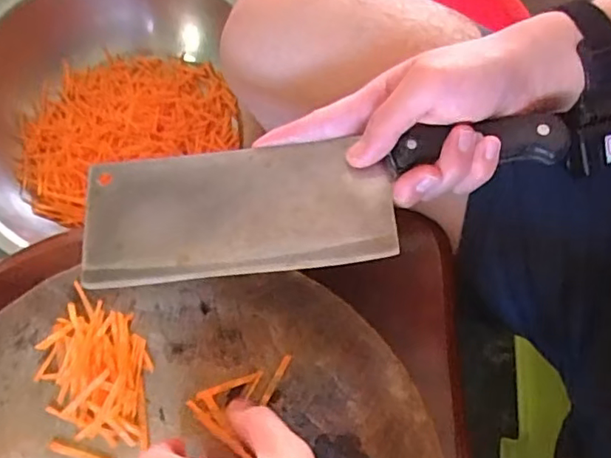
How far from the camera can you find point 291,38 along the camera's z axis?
38.1 cm

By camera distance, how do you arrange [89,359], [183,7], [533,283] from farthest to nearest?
[183,7] → [533,283] → [89,359]

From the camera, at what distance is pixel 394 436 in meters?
0.357

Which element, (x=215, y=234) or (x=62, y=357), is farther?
(x=62, y=357)

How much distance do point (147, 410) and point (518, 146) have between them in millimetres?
286

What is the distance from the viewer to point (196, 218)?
34.0cm

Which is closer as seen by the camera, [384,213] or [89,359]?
[384,213]

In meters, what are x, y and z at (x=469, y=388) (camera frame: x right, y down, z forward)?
(0.237, 0.231, 0.800)

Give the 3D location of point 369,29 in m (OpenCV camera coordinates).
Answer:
(0.043, -0.133, 0.377)

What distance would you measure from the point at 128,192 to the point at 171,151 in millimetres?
334

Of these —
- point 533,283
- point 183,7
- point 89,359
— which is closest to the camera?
point 89,359

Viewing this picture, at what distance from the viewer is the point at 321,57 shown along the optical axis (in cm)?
37.6

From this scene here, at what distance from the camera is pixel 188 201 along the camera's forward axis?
346 mm

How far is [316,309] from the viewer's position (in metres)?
0.371

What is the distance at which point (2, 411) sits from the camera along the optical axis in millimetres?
374

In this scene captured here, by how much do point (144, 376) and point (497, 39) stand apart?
305 mm

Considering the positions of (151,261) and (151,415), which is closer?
(151,261)

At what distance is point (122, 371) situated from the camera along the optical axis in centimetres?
36.5

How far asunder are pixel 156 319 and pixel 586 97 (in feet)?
1.027

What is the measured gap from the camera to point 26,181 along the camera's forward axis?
66.3cm

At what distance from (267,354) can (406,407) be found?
0.316 ft

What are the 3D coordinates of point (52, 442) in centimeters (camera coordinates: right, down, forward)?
(-15.9, 13.4, 36.8)

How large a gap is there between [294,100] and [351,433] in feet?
0.738
